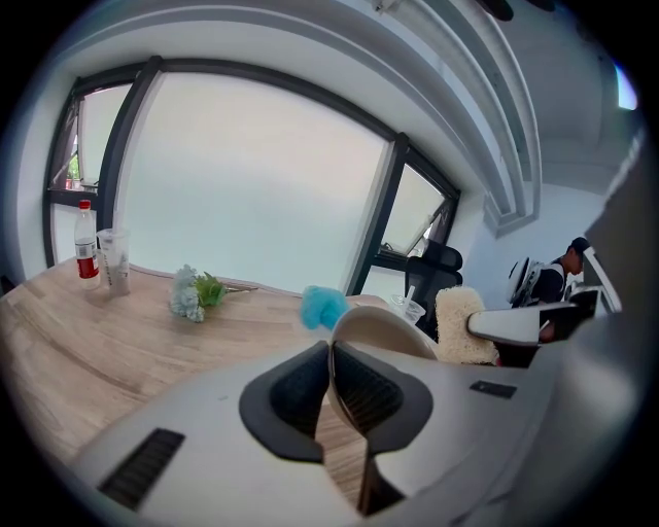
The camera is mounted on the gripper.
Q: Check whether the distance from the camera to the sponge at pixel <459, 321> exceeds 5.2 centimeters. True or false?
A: True.
